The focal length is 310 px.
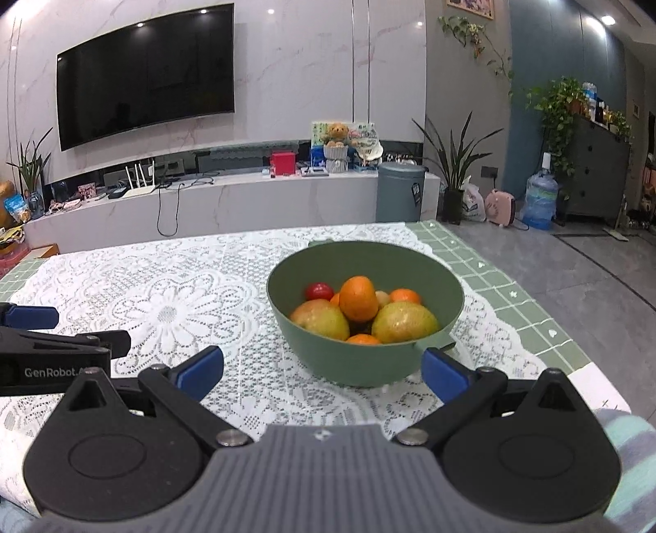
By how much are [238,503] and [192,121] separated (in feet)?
6.368

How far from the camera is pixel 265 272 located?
0.484 m

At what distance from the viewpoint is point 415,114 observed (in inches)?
68.80

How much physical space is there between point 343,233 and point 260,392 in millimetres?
411

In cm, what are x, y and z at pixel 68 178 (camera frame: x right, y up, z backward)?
(-180.0, 68.7, -152.3)

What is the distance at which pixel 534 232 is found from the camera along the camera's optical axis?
6.028 ft

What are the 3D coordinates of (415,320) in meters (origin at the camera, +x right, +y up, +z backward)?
(0.088, -0.042, -0.284)

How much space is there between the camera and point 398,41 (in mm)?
1482

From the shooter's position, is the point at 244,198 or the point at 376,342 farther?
the point at 244,198

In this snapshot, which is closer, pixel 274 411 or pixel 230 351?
pixel 274 411

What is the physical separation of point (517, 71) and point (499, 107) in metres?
0.394

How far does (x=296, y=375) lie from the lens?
0.298 meters

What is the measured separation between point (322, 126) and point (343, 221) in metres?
0.599

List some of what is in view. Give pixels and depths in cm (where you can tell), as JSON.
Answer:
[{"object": "small red tomato", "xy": [319, 291]}, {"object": "green checked tablecloth", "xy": [492, 283], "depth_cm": 45.0}, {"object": "orange", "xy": [358, 297], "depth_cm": 29.7}, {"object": "low marble TV bench", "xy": [246, 205], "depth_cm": 161.0}, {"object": "green bowl", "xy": [365, 365], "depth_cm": 23.6}, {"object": "grey bin", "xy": [400, 197], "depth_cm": 148.6}]

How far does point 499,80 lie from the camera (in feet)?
5.426

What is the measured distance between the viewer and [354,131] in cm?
171.9

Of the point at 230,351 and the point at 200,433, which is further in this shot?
the point at 230,351

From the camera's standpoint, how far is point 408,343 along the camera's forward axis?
22.0cm
